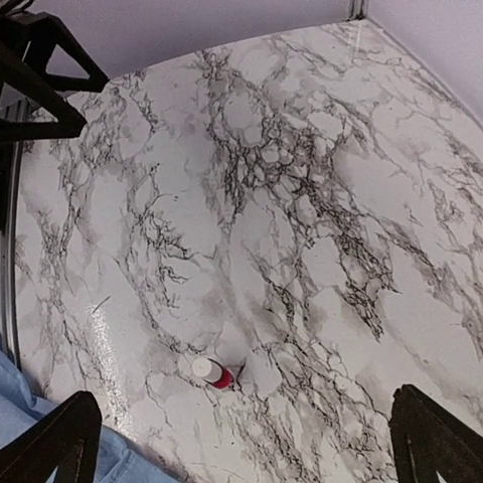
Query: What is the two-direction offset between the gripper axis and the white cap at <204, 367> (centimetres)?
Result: 3.1 to the left, 12.5 down
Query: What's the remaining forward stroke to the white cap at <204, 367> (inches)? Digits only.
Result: 5.3
